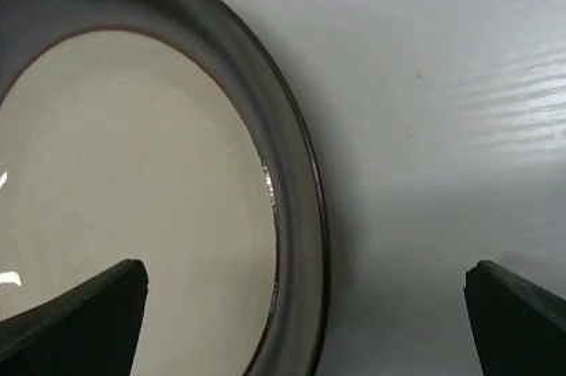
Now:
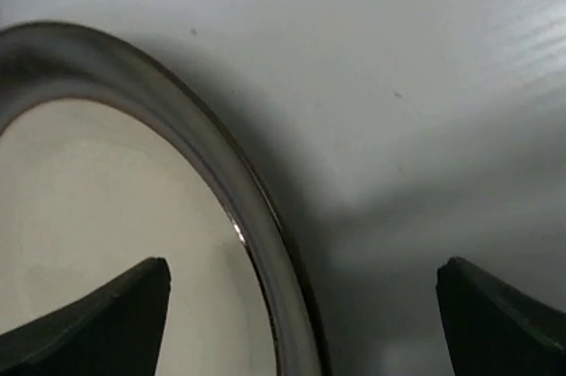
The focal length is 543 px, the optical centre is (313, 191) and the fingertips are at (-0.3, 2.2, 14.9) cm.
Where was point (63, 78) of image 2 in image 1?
[127, 12]
